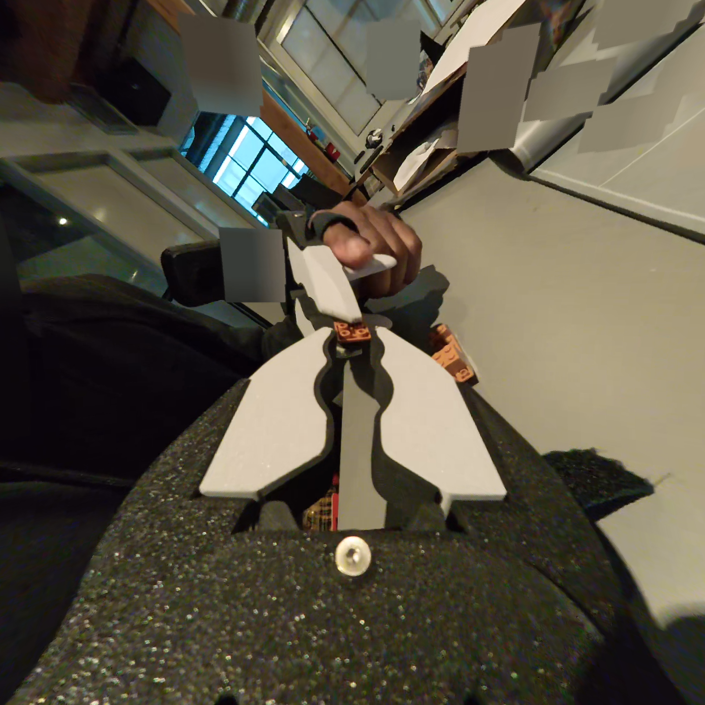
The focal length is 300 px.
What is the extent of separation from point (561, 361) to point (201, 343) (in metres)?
0.359

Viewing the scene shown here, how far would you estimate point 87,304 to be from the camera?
0.966 feet

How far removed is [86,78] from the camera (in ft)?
9.795

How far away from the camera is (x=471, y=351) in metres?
0.198

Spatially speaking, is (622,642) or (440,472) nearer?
(622,642)

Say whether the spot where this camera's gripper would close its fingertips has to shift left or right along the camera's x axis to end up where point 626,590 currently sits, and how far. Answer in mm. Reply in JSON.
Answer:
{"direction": "right", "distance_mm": 84}

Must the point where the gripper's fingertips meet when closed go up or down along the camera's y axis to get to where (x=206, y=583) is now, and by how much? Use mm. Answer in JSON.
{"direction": "down", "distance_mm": 46}

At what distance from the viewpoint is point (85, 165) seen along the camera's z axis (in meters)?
2.535

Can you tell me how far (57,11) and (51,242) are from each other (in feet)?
5.700

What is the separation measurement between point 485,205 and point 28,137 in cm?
344.3

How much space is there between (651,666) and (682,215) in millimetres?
184

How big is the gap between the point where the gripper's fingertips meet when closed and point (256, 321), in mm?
836

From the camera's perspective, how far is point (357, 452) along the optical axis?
22.8 centimetres

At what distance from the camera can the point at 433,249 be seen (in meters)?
0.331

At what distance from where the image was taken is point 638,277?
0.143 meters

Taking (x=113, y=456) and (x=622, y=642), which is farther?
(x=113, y=456)

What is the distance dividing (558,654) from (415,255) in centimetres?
21.9

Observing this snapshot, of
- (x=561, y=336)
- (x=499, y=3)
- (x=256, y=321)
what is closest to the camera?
(x=561, y=336)

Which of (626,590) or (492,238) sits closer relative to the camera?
(626,590)

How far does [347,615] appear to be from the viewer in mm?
43

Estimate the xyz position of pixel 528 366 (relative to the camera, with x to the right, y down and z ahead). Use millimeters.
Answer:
(95, 8, 160)

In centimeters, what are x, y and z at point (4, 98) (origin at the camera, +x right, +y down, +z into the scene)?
(-264.0, -192.4, 224.5)

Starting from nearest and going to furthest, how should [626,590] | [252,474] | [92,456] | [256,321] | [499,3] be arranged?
1. [252,474]
2. [626,590]
3. [92,456]
4. [499,3]
5. [256,321]

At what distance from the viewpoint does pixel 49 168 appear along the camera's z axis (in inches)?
88.12

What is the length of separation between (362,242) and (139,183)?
365.3cm

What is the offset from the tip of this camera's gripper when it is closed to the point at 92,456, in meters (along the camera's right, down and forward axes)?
(-0.196, 0.088, 0.079)

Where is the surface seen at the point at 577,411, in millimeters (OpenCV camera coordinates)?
(99, 26, 130)
